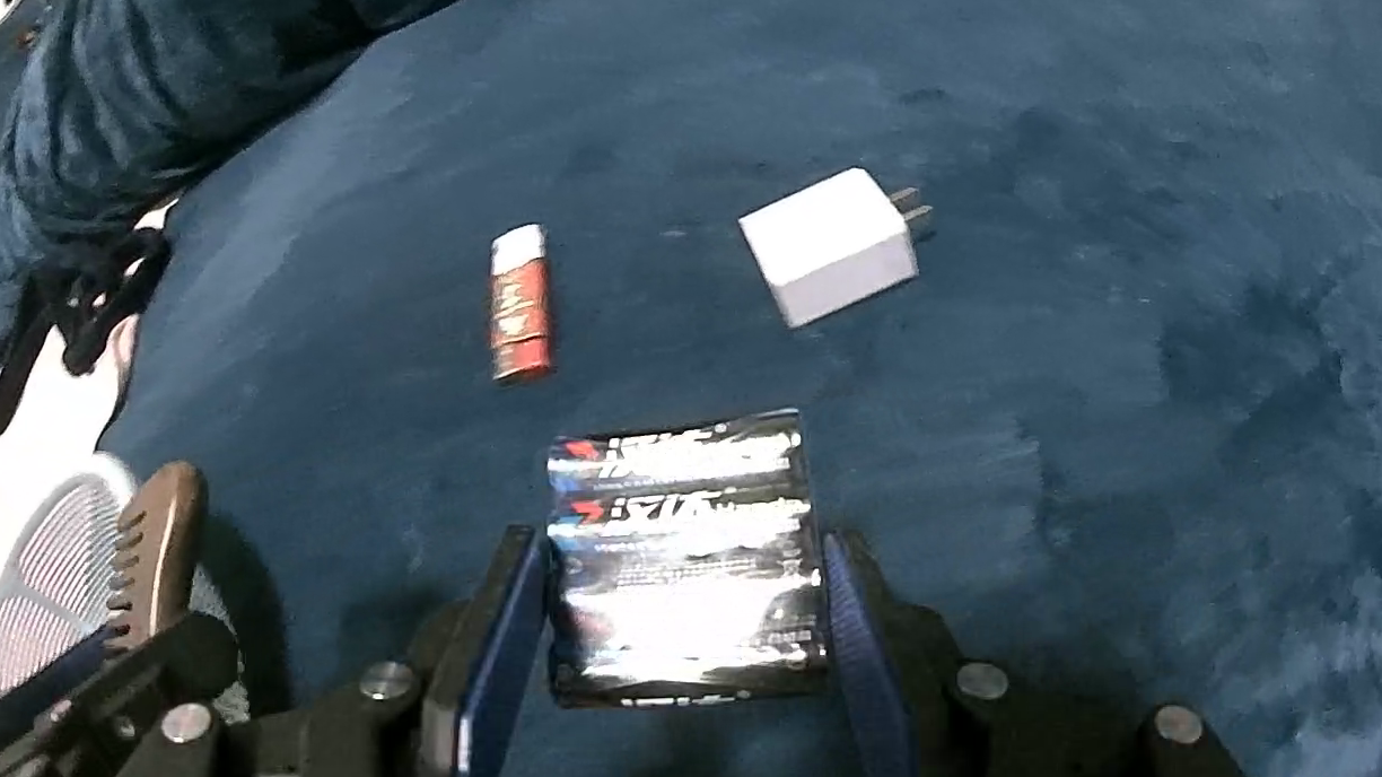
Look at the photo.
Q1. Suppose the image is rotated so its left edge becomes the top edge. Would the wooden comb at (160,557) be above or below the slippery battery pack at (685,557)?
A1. above

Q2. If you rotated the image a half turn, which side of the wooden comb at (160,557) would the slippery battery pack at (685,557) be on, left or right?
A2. left

